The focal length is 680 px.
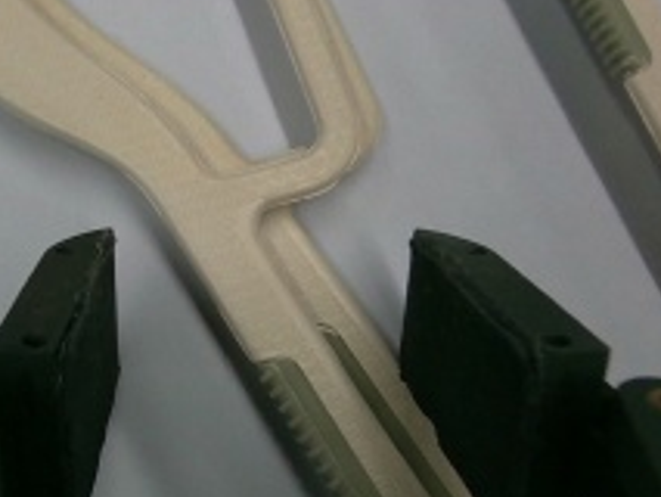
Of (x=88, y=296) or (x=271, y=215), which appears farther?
(x=271, y=215)

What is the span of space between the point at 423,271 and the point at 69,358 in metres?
0.045

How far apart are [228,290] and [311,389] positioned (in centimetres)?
2.0

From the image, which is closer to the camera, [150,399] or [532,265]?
[150,399]

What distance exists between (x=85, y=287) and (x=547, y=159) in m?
0.088

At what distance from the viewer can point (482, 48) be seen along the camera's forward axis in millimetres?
134

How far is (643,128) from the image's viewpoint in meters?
0.132

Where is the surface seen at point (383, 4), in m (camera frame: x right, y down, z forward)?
(0.010, -0.047, 0.132)

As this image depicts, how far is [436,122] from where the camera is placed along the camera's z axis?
0.417ft

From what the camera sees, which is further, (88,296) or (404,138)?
(404,138)

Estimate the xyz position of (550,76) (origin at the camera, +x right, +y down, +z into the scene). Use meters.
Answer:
(0.040, -0.032, 0.135)

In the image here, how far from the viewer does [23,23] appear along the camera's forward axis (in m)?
0.112

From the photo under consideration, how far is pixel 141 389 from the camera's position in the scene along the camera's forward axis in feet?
0.336

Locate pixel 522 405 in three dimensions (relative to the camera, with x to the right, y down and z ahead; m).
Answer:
(0.018, 0.015, 0.071)

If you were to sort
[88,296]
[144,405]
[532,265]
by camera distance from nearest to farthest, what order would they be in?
[88,296] < [144,405] < [532,265]

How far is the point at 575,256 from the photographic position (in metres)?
0.125

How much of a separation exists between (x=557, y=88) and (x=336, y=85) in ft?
0.136

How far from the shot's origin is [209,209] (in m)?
0.109

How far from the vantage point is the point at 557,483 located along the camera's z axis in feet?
0.242

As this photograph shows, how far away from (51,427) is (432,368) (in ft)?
0.153

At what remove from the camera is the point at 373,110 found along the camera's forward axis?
0.124m

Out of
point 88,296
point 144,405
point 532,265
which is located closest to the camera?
point 88,296

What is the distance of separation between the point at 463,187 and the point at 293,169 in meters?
0.031
